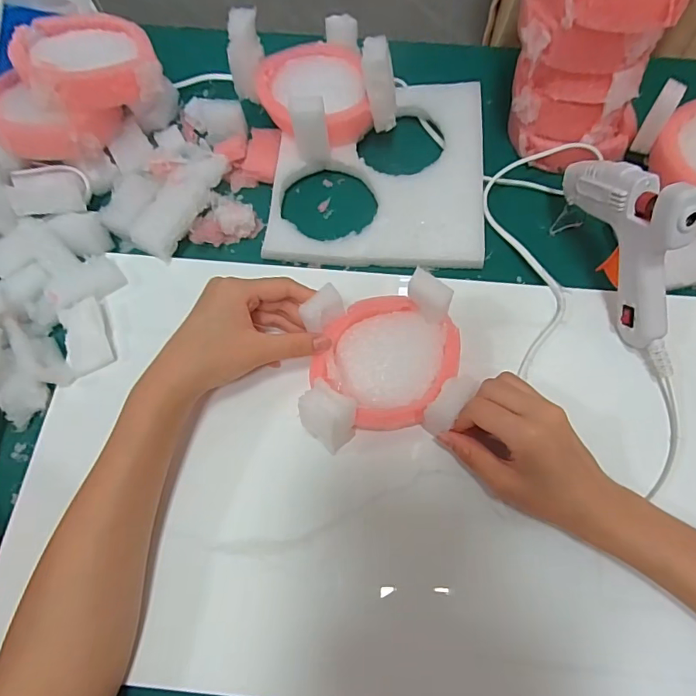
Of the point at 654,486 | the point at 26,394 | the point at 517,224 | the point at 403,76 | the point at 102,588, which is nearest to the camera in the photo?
the point at 102,588

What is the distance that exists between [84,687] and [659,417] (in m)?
0.39

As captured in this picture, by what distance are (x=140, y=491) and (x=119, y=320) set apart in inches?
5.96

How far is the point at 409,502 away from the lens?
0.30 metres

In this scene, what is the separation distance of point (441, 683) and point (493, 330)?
238mm

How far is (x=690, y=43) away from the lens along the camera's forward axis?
1.568 ft

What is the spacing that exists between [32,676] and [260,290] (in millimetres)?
242

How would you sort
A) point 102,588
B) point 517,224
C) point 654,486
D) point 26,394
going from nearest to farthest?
point 102,588
point 654,486
point 26,394
point 517,224

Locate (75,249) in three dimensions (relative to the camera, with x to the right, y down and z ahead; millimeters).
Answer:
(-206, -72, 390)

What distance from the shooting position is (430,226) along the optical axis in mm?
386

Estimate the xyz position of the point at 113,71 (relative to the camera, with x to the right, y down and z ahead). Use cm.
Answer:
(-18.0, -21.2, 40.9)

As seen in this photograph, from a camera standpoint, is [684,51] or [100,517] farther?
[684,51]

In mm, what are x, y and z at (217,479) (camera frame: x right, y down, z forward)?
(-89, 92, 325)

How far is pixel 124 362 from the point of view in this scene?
1.214 ft

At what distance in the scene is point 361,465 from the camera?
0.32 metres

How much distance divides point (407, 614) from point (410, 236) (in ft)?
0.91

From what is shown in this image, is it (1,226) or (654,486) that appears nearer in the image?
(654,486)

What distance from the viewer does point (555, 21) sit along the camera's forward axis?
33.4 centimetres

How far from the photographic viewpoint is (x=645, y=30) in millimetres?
320

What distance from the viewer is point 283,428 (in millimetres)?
337

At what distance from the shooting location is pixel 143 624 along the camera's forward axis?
0.28 m

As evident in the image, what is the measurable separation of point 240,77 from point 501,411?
0.35m

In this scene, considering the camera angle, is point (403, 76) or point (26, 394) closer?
point (26, 394)
